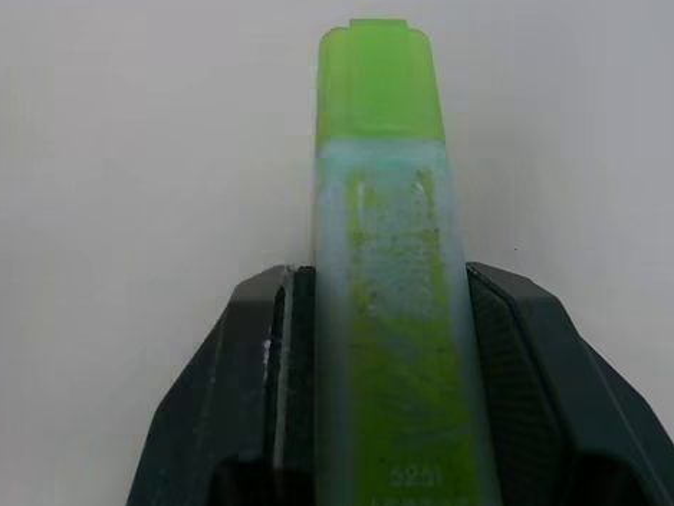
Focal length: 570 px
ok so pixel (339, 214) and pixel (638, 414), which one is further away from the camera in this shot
pixel (339, 214)
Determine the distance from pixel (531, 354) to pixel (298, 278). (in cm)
3.5 centimeters
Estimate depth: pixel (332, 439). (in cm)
7.5 centimeters
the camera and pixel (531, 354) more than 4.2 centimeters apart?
yes
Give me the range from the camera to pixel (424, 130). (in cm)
10.2 centimeters
